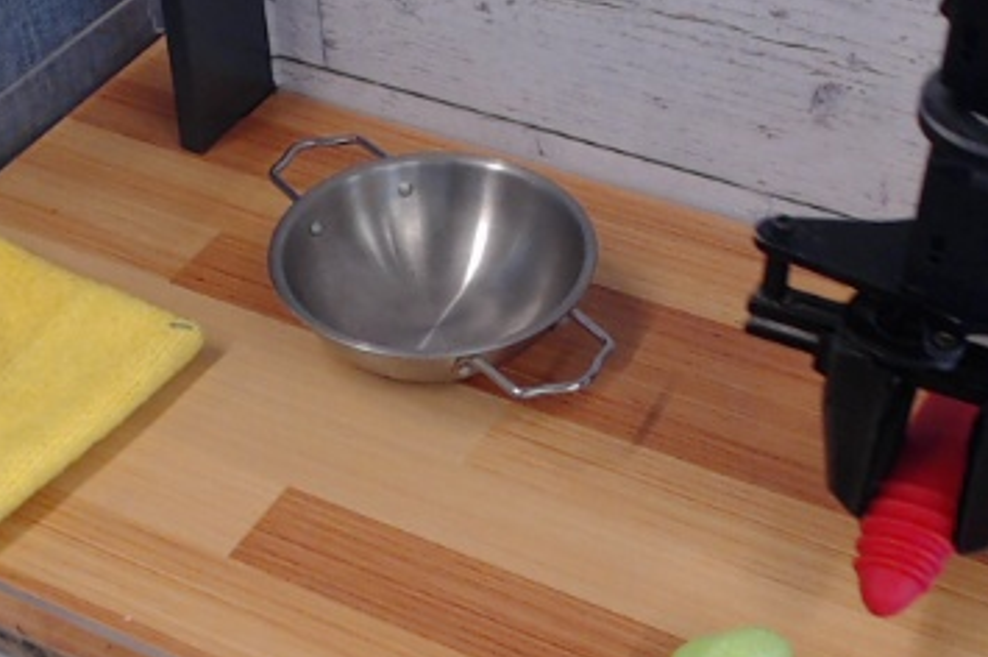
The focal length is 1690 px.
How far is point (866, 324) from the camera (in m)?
0.386
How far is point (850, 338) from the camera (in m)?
0.384
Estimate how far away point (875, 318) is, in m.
0.385
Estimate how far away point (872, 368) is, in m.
0.383
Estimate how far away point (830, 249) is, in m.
0.384
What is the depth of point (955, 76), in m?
0.339
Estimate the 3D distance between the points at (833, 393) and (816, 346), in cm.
1.3
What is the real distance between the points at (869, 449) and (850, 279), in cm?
4.3
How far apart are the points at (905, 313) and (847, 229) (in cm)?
2.5
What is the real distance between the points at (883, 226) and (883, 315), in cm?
2.3
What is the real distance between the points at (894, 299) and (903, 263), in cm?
1.2
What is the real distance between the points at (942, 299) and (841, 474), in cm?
5.7
